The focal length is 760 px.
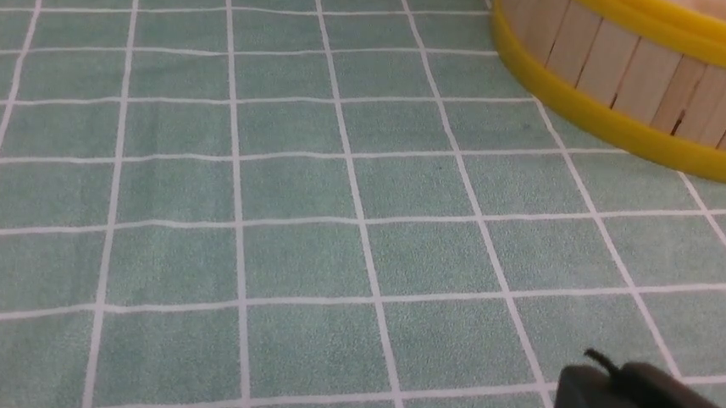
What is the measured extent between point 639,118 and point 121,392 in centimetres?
24.1

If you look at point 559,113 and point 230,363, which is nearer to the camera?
point 230,363

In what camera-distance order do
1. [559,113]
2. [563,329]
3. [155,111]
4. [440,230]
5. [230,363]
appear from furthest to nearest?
[559,113] → [155,111] → [440,230] → [563,329] → [230,363]

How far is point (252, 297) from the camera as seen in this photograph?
0.264m

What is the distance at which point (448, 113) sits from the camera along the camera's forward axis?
1.176 ft

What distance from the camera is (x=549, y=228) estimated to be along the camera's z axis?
0.310 meters

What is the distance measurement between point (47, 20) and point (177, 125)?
0.107 m

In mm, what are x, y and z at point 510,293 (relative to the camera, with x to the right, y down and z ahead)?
(53, 33, 282)

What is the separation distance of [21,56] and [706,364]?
31.5cm

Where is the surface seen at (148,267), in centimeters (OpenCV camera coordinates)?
(-7.7, 2.3, 26.9)

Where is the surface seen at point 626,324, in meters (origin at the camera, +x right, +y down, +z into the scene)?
(0.093, 0.043, 0.278)

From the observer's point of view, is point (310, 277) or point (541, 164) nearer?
point (310, 277)

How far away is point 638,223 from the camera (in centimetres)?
31.8

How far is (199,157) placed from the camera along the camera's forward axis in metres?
0.315

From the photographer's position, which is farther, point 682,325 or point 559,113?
point 559,113

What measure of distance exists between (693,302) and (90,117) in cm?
25.3

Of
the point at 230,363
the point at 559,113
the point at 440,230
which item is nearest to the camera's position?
the point at 230,363

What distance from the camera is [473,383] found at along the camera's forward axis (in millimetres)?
250

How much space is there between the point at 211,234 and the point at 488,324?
0.348ft

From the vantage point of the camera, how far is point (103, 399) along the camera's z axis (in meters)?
0.228

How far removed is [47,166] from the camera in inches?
11.84

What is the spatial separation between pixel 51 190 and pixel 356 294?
0.126 meters

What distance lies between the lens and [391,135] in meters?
0.341
